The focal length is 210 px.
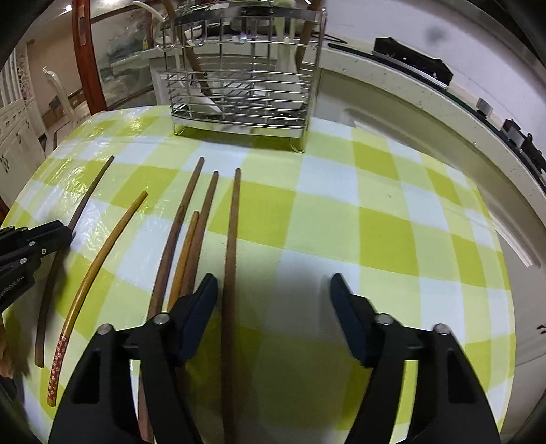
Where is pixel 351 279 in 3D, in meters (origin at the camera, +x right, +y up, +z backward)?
(0.052, -0.037, -0.133)

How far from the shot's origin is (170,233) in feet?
0.466

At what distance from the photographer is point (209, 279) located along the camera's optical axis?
110 mm

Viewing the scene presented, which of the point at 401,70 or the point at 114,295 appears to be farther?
the point at 401,70

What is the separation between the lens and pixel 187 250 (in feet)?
0.445

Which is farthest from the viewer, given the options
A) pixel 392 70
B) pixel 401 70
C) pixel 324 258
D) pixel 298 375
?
pixel 401 70

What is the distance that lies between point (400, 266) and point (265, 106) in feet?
0.585

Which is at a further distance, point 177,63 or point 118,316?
point 177,63

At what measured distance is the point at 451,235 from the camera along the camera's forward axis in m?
0.163

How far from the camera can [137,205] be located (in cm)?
15.5

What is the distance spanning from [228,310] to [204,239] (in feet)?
0.174

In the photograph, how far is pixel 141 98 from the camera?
76.0cm

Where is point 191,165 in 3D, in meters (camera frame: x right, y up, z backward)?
(-0.082, 0.059, -0.189)

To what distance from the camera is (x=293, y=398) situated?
0.087 m

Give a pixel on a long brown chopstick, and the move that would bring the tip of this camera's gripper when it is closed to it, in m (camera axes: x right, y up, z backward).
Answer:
(232, 246), offset (-0.030, 0.023, -0.012)

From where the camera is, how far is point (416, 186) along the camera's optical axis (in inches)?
7.86

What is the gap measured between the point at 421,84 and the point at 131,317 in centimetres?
42.9

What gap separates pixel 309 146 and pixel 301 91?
0.071 metres
